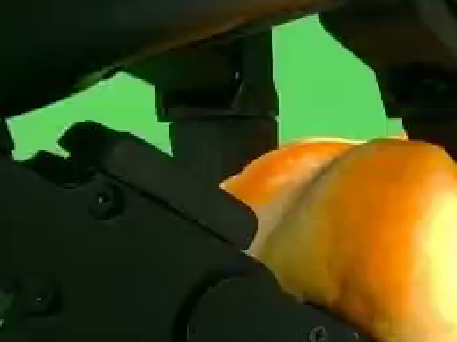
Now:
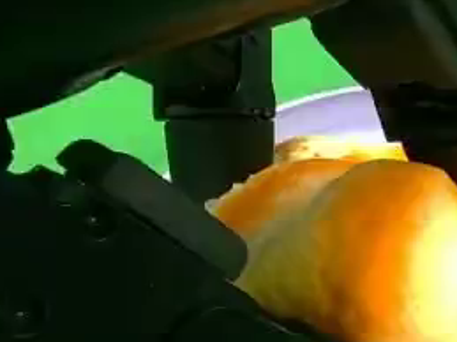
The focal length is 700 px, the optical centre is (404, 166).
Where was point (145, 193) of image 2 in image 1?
on the gripper
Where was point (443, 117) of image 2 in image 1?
moved
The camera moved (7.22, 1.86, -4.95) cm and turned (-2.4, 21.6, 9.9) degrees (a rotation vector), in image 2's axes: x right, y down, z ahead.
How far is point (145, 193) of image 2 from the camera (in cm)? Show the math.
Same point in image 1: it moves with the camera, so can't triangulate
Estimated depth ≈ 8.8 cm
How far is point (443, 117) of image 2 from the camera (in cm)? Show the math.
Same point in image 1: it moved, so can't triangulate
Estimated depth ≈ 13.9 cm
